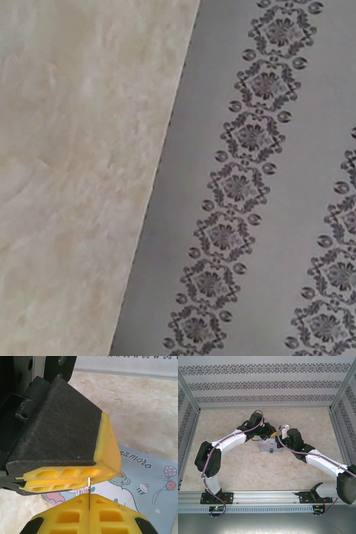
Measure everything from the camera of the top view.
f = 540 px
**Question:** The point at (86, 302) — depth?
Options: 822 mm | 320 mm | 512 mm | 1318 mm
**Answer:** 512 mm

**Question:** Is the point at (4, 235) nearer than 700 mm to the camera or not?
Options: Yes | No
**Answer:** Yes

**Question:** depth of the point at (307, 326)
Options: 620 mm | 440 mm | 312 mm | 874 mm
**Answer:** 620 mm

